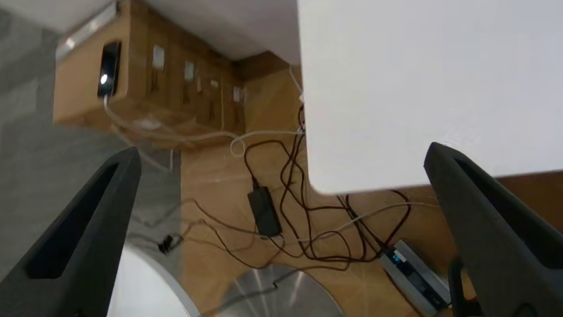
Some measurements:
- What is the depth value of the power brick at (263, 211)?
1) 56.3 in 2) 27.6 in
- 1)
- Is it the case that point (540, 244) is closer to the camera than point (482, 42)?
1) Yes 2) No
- 1)
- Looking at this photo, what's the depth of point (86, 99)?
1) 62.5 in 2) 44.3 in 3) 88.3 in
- 2)
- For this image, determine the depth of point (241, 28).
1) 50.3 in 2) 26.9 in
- 1)
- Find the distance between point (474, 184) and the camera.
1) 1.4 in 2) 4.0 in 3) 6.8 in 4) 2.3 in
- 2)
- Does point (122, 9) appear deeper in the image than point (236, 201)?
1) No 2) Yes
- 1)
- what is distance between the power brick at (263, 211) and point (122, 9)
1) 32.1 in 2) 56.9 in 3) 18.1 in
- 1)
